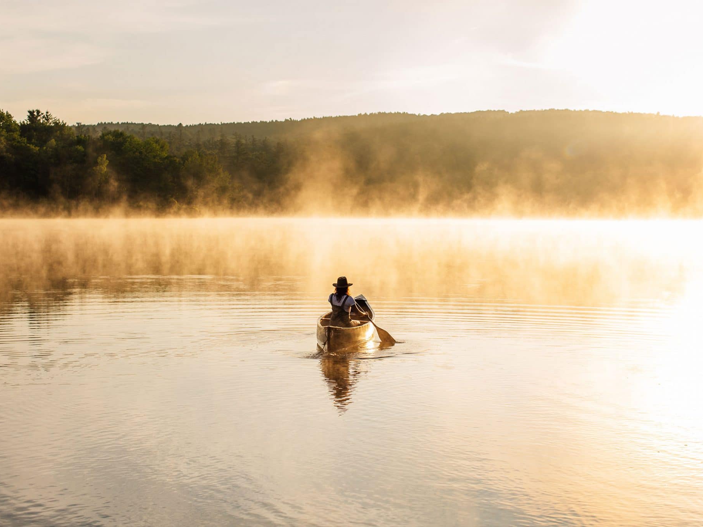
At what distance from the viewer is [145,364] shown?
61.2ft

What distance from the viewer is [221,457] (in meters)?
11.8

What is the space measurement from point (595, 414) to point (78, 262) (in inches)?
1661

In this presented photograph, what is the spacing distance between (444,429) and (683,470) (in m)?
3.72

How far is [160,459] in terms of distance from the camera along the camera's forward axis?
456 inches

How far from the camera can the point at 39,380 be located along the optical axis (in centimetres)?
1652

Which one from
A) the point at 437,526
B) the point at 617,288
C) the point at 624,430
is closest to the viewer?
the point at 437,526

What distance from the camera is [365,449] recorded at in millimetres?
12221

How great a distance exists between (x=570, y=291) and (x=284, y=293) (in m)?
13.4

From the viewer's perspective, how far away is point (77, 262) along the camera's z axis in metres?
50.6

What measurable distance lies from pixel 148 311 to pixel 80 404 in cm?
1384

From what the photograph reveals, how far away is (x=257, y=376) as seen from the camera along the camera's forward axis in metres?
17.3

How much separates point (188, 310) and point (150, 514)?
19.3m

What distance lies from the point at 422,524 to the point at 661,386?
370 inches

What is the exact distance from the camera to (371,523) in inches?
375

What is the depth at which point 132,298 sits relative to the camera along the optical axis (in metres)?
32.1

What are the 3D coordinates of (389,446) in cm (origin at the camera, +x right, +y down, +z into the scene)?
(59, 284, 1239)

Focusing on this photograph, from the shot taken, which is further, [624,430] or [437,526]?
[624,430]

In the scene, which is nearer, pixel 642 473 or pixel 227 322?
pixel 642 473

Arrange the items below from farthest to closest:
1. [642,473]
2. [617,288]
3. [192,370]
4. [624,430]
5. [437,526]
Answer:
[617,288] > [192,370] > [624,430] > [642,473] > [437,526]

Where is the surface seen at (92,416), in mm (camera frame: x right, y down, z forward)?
(-4515, 2658, 13872)

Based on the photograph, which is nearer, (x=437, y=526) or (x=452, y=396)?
(x=437, y=526)

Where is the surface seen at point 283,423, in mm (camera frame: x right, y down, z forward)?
(-1153, 2732, 13638)
